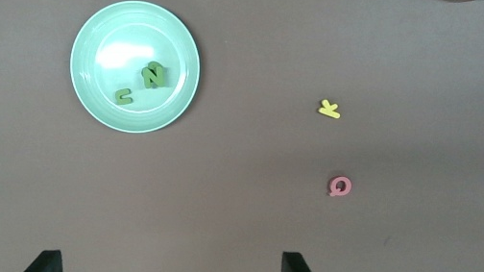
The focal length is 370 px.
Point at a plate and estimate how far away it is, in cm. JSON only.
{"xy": [135, 65], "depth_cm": 58.7}
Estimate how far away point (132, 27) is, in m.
0.576
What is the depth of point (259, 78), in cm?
58.7
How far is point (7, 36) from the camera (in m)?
0.590
